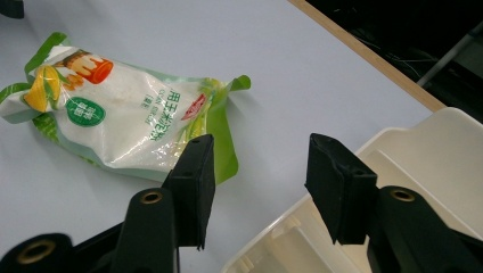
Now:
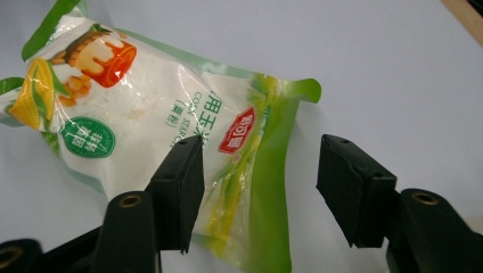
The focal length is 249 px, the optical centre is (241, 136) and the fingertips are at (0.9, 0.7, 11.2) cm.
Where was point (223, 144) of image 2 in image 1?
[185, 116]
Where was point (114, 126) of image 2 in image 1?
[103, 105]
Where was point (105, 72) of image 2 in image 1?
[92, 75]
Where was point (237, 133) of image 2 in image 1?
[193, 110]
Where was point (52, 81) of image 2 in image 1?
[58, 75]
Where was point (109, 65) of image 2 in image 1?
[94, 71]
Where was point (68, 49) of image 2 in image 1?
[65, 60]
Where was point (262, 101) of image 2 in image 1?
[208, 90]
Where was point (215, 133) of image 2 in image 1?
[178, 113]
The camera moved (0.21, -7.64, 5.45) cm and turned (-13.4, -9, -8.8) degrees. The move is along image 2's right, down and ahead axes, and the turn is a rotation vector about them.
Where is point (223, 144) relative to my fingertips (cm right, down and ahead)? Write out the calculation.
In image 1: (185, 116)
Lens distortion: small
Corrected for the turn = (185, 116) rotated by (13.4, 9, 8.8) degrees = (232, 51)
Shift in y = 51 - 144 = -93 px
Pixels from centre = 51 - 136 = -85 px
Depth = (focal length * move down - pixels from centre * move ahead) / shift = (249 * (-7.64) - (-85) * 5.45) / (-93) = (-1902.36 - (-463.25)) / (-93) = -1439.11 / (-93) = 15.5 cm
Right of the camera = (x - centre x) * depth / focal length = (223 - 241) * 15.5 / 249 = -1.1 cm
Down from the camera = (y - centre y) * depth / focal length = (144 - 136) * 15.5 / 249 = 0.5 cm
Offset = (right, down, depth) - fingertips = (-1.1, 0.5, 15.5) - (0.9, 0.7, 11.2) = (-2.0, -0.2, 4.3) cm
Between the fingers? no
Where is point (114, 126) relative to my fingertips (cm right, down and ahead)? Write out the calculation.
In image 1: (103, 105)
Lens distortion: small
Corrected for the turn = (103, 105) rotated by (13.4, 9, 8.8) degrees = (154, 29)
Shift in y = 29 - 126 = -97 px
Pixels from centre = 29 - 136 = -107 px
Depth = (focal length * move down - pixels from centre * move ahead) / shift = (249 * (-7.64) - (-107) * 5.45) / (-97) = (-1902.36 - (-583.15)) / (-97) = -1319.21 / (-97) = 13.6 cm
Right of the camera = (x - centre x) * depth / focal length = (114 - 241) * 13.6 / 249 = -6.9 cm
Down from the camera = (y - centre y) * depth / focal length = (126 - 136) * 13.6 / 249 = -0.5 cm
Offset = (right, down, depth) - fingertips = (-6.9, -0.5, 13.6) - (0.9, 0.7, 11.2) = (-7.8, -1.2, 2.4) cm
Between the fingers? no
